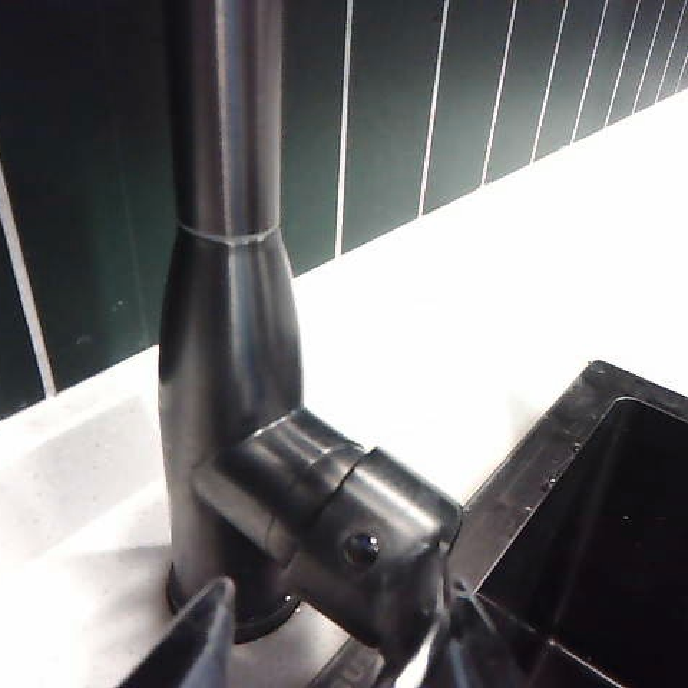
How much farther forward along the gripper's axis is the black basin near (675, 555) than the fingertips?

20.6 centimetres

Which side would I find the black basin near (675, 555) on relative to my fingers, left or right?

Right

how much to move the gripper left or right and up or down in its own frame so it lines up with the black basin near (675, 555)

16.3 centimetres to the right, 20.7 centimetres down

